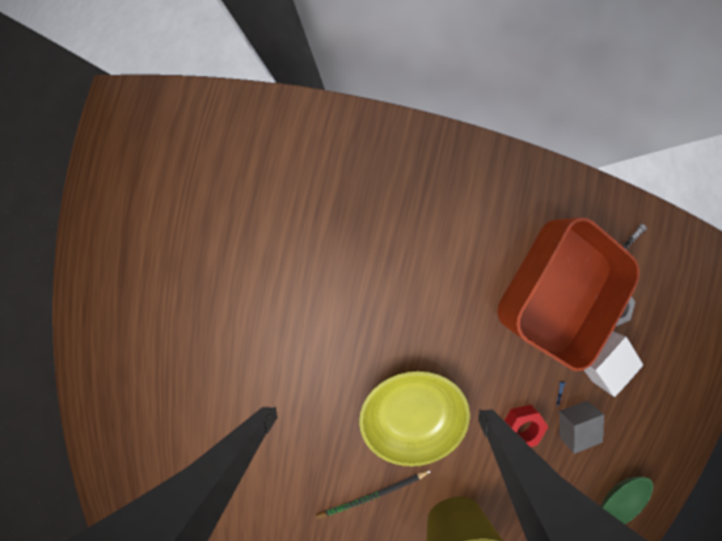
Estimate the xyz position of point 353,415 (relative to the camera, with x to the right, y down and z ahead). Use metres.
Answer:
(-0.009, 0.137, 0.321)

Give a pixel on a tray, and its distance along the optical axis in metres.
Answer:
(570, 291), 0.298 metres

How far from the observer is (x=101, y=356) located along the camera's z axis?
1.085ft

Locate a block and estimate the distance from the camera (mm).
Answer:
[581, 426], 277 mm

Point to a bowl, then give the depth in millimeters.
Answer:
(414, 418), 315 millimeters

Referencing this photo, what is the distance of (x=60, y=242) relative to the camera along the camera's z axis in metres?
0.321

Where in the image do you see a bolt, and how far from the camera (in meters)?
[634,236], 0.285 meters

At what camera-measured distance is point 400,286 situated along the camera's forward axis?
0.308m

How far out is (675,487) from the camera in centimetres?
31.8

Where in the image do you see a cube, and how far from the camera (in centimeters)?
(615, 364), 26.2 centimeters

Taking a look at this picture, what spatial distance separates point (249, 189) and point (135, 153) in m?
0.141

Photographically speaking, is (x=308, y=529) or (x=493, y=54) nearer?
(x=308, y=529)

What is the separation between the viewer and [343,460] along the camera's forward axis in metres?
0.327

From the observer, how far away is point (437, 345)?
311mm

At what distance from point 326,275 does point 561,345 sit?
9.08 inches

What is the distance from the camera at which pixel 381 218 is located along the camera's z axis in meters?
0.303

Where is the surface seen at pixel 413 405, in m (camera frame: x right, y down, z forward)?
(0.047, 0.124, 0.313)

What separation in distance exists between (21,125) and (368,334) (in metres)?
0.410

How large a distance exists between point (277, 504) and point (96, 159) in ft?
1.404

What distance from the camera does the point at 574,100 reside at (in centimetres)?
56.6

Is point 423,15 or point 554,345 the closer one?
point 554,345

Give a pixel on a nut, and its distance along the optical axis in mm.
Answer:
(532, 430), 306 mm
